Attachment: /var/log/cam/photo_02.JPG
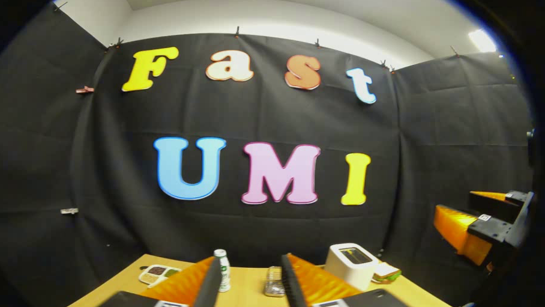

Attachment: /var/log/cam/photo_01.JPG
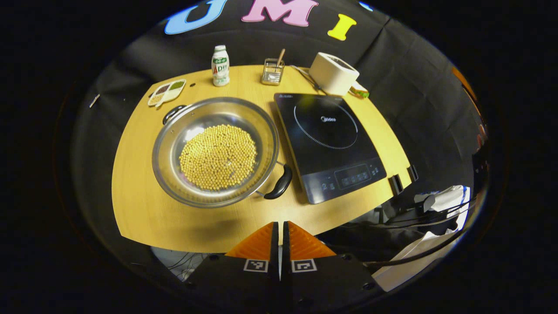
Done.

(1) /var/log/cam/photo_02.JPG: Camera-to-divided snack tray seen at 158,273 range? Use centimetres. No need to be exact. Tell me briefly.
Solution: I'd estimate 51 cm.
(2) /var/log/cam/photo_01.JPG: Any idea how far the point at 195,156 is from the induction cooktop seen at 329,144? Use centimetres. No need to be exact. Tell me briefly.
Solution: approx 32 cm
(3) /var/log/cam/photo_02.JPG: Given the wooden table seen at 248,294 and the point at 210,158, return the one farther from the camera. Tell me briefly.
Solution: The point at 210,158 is deeper.
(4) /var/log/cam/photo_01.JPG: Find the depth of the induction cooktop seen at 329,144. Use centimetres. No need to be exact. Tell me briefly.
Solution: Around 33 cm.
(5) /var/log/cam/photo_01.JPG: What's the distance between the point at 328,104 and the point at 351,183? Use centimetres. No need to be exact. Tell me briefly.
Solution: approx 29 cm
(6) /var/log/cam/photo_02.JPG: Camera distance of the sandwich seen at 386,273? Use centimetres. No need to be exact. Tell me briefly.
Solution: The depth is 50 cm.
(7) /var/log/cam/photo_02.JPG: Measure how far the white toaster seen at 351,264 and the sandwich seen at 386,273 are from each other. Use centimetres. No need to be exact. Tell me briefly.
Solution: Approximately 21 cm.
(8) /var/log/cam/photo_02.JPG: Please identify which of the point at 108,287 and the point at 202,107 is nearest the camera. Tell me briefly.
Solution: the point at 108,287
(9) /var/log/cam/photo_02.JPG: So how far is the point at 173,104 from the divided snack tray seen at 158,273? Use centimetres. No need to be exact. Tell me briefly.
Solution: Close to 87 cm.
